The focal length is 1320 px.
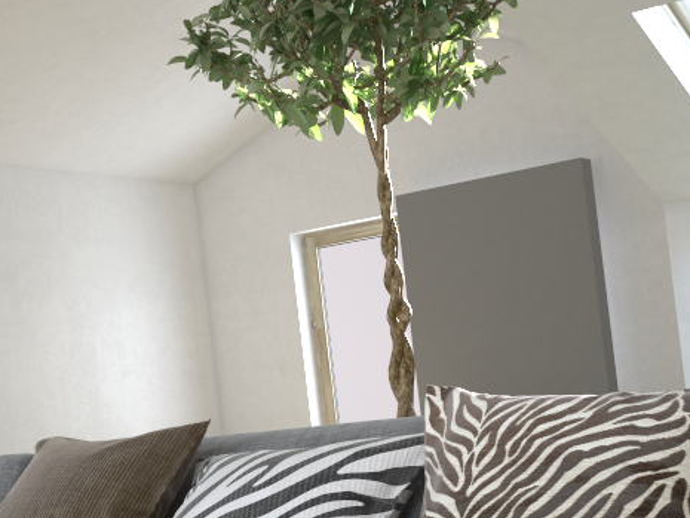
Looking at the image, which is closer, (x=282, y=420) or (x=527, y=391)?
(x=527, y=391)

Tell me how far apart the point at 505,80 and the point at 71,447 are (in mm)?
8253

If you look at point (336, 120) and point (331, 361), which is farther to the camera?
point (331, 361)

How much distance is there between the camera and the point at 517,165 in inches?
410

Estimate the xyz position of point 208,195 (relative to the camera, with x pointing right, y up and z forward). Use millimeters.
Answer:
(-1244, 574, 12087)

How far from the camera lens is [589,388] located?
31.8 ft

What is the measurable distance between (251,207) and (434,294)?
2.20 meters

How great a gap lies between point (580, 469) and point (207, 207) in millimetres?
10487

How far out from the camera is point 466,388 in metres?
10.3

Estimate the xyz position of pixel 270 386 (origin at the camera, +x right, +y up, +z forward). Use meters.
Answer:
(-0.66, -1.14, 11.68)

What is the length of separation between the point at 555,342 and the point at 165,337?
355 cm

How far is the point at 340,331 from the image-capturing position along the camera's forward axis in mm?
11537

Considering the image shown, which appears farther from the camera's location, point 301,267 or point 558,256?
point 301,267

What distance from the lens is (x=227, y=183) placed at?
12.0m

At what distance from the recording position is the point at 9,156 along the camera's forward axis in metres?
10.2

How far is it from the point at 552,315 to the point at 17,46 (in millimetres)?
4276

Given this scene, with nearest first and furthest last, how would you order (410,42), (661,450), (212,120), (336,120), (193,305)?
(661,450) < (410,42) < (336,120) < (212,120) < (193,305)

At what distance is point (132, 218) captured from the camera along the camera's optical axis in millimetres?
11381

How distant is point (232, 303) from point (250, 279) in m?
0.29

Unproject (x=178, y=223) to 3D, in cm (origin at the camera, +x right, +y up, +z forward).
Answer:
(-149, 31, 1189)

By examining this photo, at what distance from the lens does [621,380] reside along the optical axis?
9905mm

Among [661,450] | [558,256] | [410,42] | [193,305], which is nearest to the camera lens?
[661,450]

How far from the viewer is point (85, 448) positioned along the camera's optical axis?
8.52 ft
